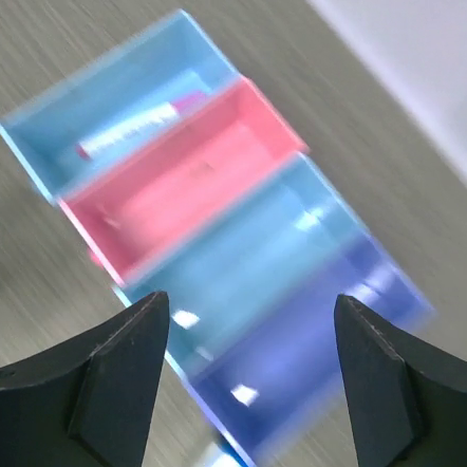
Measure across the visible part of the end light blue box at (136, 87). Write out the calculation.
Physical span ≈ 16.7 cm
Endpoints: (21, 164), (210, 39)
Apparent span = √((210 - 21)² + (164 - 39)²) = 227 px
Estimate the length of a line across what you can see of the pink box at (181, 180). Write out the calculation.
Physical span ≈ 16.7 cm
Endpoints: (89, 245), (277, 114)
Apparent span = √((277 - 89)² + (245 - 114)²) = 229 px
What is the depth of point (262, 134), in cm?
35.9
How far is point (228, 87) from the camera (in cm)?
30.8
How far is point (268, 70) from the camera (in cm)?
39.2
